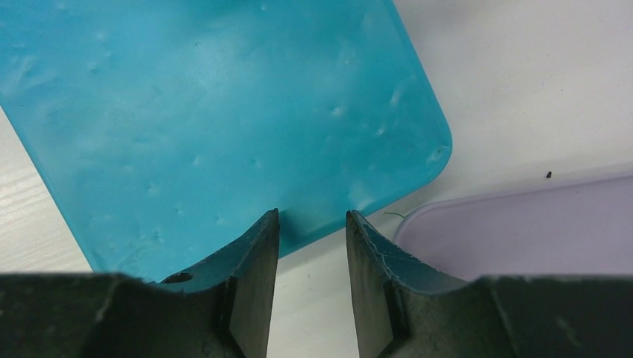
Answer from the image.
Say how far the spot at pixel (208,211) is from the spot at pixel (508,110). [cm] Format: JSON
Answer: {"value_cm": 19.5}
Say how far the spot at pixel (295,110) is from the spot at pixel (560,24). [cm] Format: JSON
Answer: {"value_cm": 18.9}
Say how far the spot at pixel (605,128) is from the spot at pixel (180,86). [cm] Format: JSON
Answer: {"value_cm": 25.9}
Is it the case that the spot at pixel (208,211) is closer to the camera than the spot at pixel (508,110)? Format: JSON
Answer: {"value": true}
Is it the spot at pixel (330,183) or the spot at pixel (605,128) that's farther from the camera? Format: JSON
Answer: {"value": "spot at pixel (605,128)"}
